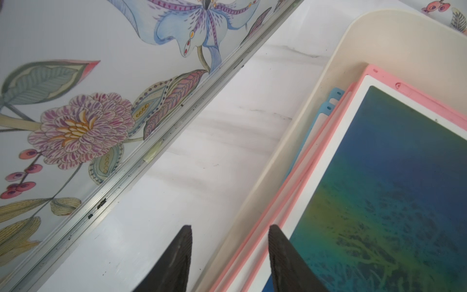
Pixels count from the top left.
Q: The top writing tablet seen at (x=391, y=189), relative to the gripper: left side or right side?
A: right
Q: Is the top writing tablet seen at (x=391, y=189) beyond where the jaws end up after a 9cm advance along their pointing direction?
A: no
